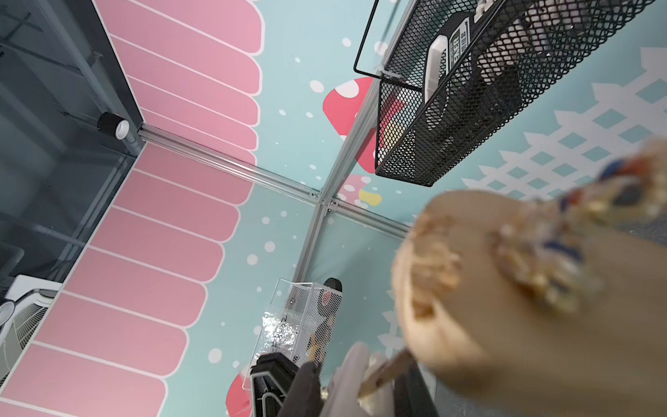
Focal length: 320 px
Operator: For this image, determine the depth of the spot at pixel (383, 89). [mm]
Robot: 456 millimetres.
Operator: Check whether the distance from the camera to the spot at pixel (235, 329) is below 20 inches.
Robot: No.
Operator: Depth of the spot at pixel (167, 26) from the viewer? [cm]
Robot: 58 centimetres.
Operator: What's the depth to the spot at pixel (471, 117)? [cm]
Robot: 31 centimetres.
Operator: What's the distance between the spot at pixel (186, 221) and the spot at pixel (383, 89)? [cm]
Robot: 65 centimetres.
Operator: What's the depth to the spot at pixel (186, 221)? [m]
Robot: 0.87 metres.
